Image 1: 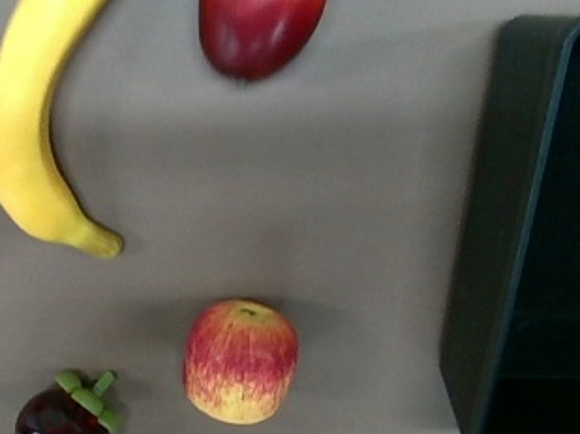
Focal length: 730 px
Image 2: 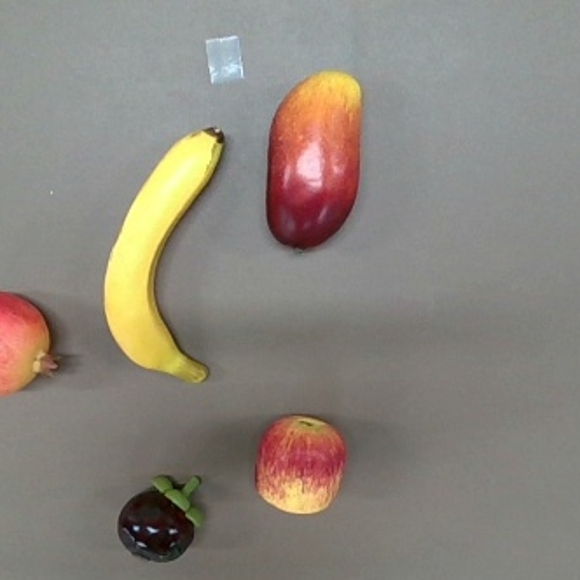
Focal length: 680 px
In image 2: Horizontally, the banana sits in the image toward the left.
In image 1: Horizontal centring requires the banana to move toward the right.
